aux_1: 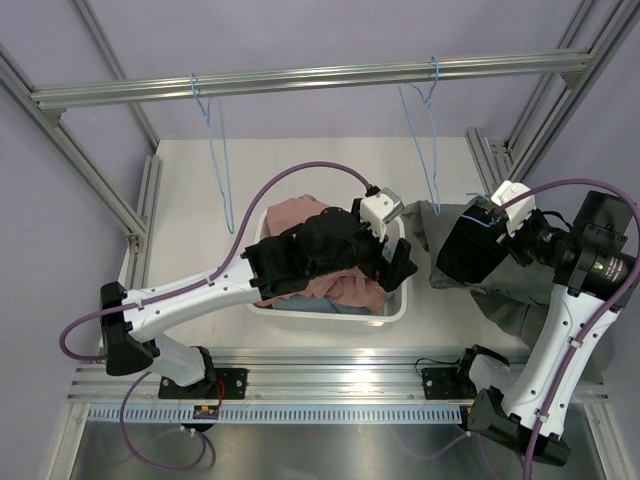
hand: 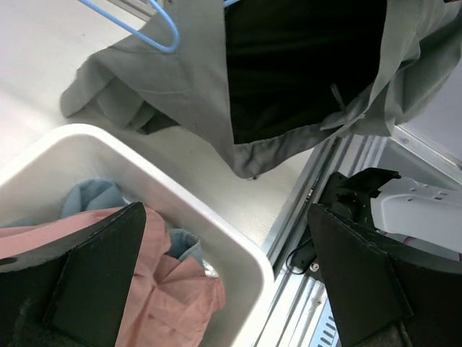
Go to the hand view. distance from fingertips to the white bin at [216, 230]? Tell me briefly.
150 mm away.

